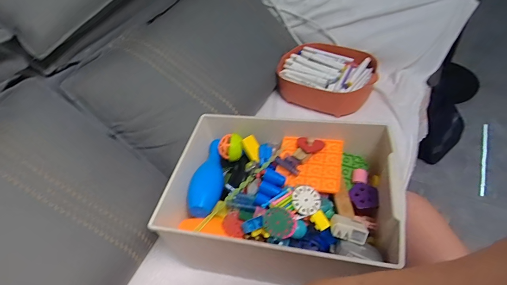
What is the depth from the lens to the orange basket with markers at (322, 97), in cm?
97.3
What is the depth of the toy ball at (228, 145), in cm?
70.8
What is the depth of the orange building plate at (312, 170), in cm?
65.8
